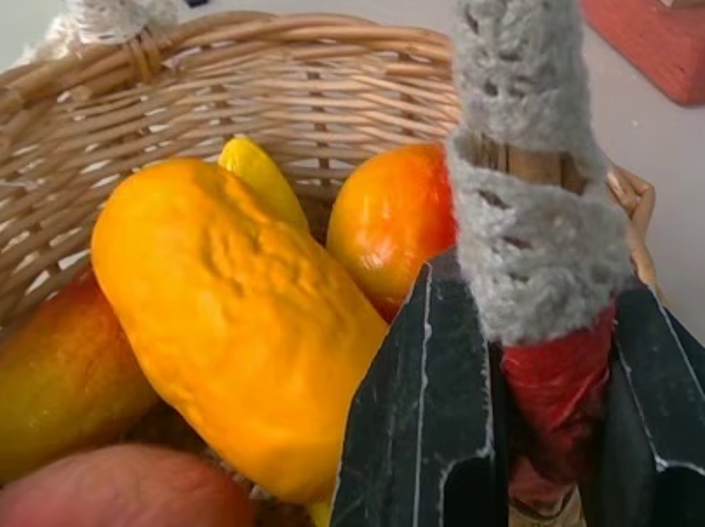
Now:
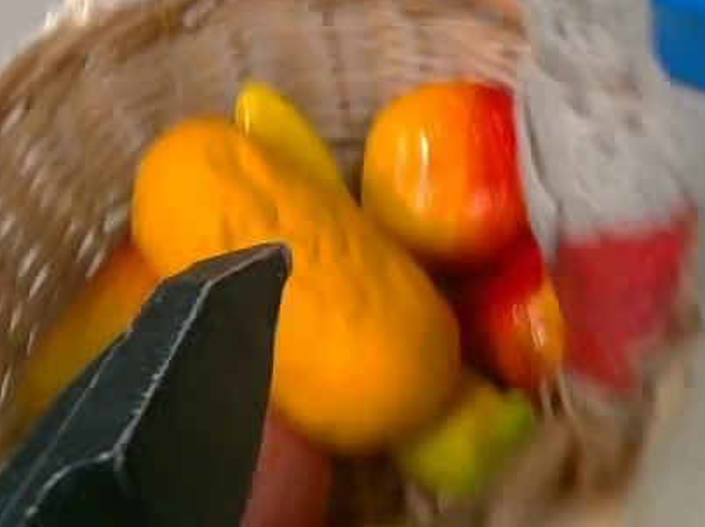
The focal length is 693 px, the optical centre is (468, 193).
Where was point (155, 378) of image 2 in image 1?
on the gripper
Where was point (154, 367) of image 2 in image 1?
on the gripper
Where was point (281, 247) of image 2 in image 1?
on the gripper
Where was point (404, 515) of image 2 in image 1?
out of view
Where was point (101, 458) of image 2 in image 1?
on the gripper
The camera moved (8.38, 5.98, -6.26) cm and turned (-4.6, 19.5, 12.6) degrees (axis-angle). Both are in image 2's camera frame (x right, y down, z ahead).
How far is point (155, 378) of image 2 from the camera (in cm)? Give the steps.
In image 1: it moves with the camera, so can't triangulate
Depth: about 6.2 cm
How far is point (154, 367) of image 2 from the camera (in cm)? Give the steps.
In image 1: it moves with the camera, so can't triangulate
Depth: about 6.3 cm
